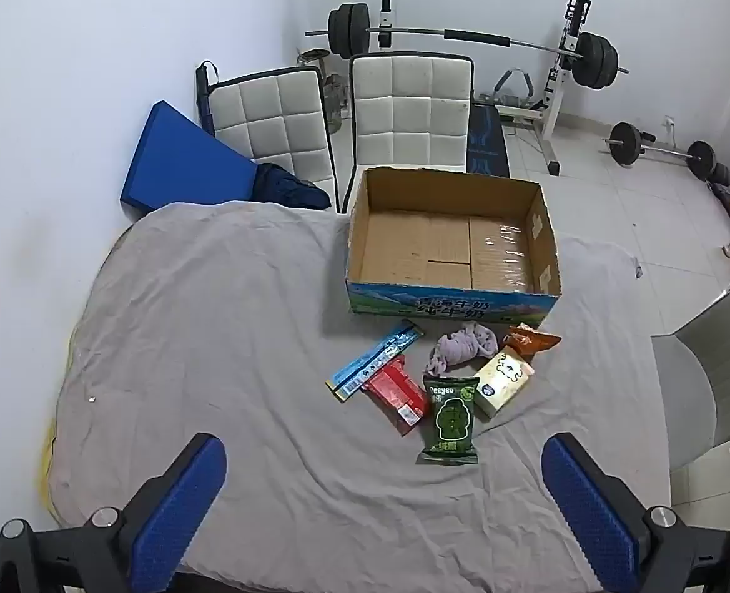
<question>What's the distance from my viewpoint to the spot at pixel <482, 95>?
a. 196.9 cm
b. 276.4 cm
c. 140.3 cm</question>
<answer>a</answer>
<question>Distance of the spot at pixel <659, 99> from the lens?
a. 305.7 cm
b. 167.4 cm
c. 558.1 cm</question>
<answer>b</answer>
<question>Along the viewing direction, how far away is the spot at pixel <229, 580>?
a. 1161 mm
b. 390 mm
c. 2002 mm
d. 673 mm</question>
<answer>b</answer>
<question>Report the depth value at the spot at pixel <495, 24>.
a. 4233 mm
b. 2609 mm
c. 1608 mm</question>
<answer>c</answer>
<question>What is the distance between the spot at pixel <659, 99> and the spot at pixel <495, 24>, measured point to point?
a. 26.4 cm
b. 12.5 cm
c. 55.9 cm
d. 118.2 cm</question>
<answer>d</answer>
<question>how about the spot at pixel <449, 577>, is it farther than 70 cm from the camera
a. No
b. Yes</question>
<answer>a</answer>
